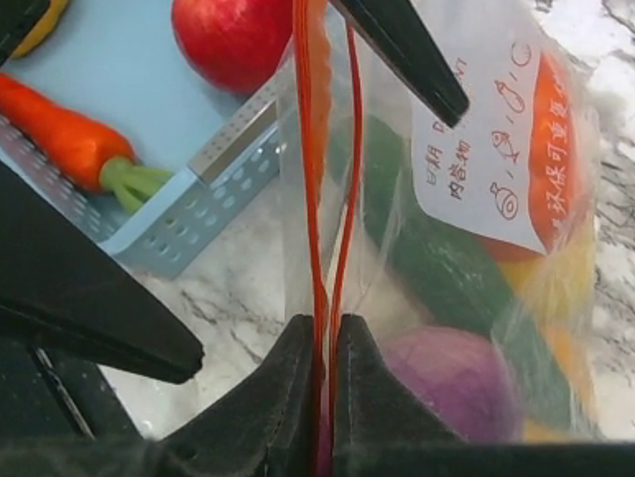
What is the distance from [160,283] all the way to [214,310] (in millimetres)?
40

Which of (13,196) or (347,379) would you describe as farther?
(13,196)

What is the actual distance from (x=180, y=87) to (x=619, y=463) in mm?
429

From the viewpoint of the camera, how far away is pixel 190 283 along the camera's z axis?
39.2cm

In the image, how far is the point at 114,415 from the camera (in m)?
0.380

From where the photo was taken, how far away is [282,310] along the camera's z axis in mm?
373

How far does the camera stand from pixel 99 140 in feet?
1.293

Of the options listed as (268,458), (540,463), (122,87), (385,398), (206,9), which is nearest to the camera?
(540,463)

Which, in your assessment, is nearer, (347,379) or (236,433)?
(236,433)

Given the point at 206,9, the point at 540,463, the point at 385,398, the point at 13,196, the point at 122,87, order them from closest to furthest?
1. the point at 540,463
2. the point at 385,398
3. the point at 13,196
4. the point at 206,9
5. the point at 122,87

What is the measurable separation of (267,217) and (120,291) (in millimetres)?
256

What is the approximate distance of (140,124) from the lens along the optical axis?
43.2 centimetres

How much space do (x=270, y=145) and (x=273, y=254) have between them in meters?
0.064

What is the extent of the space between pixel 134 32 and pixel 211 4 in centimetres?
12.2

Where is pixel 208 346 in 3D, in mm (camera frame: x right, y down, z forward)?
(-63, 62, 377)

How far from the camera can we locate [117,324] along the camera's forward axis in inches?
5.04

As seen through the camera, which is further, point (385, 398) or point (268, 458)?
point (385, 398)

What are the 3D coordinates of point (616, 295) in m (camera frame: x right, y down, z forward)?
(0.158, 0.030, 0.332)

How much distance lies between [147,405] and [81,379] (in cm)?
4.8

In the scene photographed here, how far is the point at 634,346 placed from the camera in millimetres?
322

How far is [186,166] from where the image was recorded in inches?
12.54

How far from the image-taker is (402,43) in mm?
110

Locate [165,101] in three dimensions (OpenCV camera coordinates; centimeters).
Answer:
(-10.0, -9.0, 43.4)
